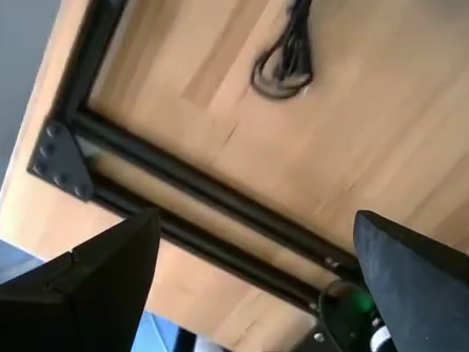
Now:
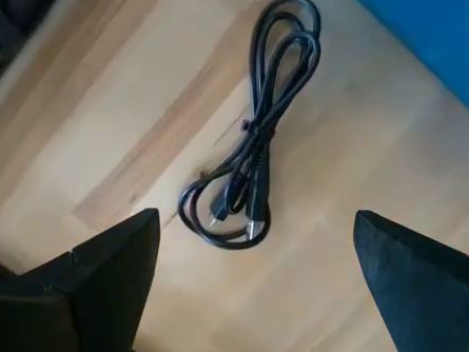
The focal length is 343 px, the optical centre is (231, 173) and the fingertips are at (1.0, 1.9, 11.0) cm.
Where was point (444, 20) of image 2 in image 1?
out of view
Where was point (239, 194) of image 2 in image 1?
[290, 61]
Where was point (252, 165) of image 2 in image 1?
[296, 39]
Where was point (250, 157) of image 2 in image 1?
[294, 33]
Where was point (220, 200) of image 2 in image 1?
[278, 68]
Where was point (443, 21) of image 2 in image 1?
out of view
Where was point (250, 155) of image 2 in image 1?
[293, 31]
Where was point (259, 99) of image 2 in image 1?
out of view
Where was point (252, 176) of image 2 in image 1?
[297, 46]
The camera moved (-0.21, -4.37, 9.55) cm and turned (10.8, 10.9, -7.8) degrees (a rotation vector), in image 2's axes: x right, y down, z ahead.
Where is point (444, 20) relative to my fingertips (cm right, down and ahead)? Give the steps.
Same point in image 1: out of view, so can't triangulate
Depth by eye ≈ 13.7 cm
Right of the camera = (x - centre x) × depth / focal length = (444 - 231) × 13.7 / 343 = 8.5 cm
Down from the camera = (y - centre y) × depth / focal length = (20 - 173) × 13.7 / 343 = -6.1 cm
Offset = (right, down, depth) - fingertips = (8.5, -6.1, 13.7) - (1.0, 1.9, 11.0) = (7.5, -8.0, 2.7) cm
Would the fingertips close on that exact spot? no
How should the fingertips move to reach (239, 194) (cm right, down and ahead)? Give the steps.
Same point in image 1: (290, 61)
Lens distortion: small
Without the rotation = (290, 61) rotated by (-10.8, -10.9, 7.8) degrees = (233, 135)
Parallax in y = 135 - 194 = -59 px
Pixels from centre = 135 - 173 = -38 px
Depth = (focal length × move down - pixels from centre × move ahead) / parallax = (343 × (-4.37) - (-38) × 9.55) / (-59) = (-1498.91 - (-362.9)) / (-59) = -1136.01 / (-59) = 19.3 cm
Right of the camera = (x - centre x) × depth / focal length = (239 - 231) × 19.3 / 343 = 0.5 cm
Down from the camera = (y - centre y) × depth / focal length = (194 - 173) × 19.3 / 343 = 1.2 cm
Offset = (right, down, depth) - fingertips = (0.5, 1.2, 19.3) - (1.0, 1.9, 11.0) = (-0.5, -0.7, 8.3) cm
Would the fingertips close on that exact spot? no
